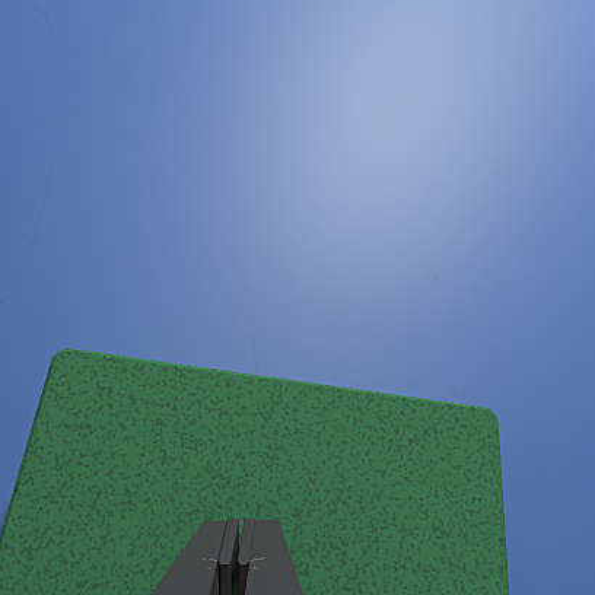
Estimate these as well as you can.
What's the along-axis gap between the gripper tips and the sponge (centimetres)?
1.2 cm

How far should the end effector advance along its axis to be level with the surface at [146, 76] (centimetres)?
11.4 cm

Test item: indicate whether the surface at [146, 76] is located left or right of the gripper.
left

